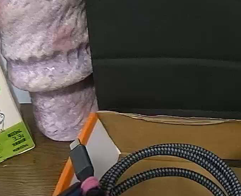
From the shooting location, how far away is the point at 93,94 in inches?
13.92

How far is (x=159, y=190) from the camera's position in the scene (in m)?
0.28

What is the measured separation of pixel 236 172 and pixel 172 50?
0.16 metres

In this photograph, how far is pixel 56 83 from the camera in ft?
0.99

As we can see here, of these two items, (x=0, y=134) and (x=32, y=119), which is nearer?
(x=0, y=134)

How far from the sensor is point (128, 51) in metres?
0.27

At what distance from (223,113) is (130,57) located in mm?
120

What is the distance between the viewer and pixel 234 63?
249mm

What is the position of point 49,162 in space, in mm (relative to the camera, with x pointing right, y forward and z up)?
(-98, 344, -84)

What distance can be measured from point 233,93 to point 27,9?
9.23 inches

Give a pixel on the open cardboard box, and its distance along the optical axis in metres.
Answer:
(223, 132), 0.276 metres

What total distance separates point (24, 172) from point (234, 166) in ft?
0.89

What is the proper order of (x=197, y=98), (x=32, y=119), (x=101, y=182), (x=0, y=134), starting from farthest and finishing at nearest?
(x=32, y=119) → (x=0, y=134) → (x=197, y=98) → (x=101, y=182)

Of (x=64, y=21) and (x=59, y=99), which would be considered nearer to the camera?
(x=64, y=21)

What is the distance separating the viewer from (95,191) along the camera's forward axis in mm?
134

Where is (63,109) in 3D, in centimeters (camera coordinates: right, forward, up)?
(-7.5, 34.3, -1.4)

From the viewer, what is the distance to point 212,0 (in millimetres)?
222

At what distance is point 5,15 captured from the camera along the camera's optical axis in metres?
0.26
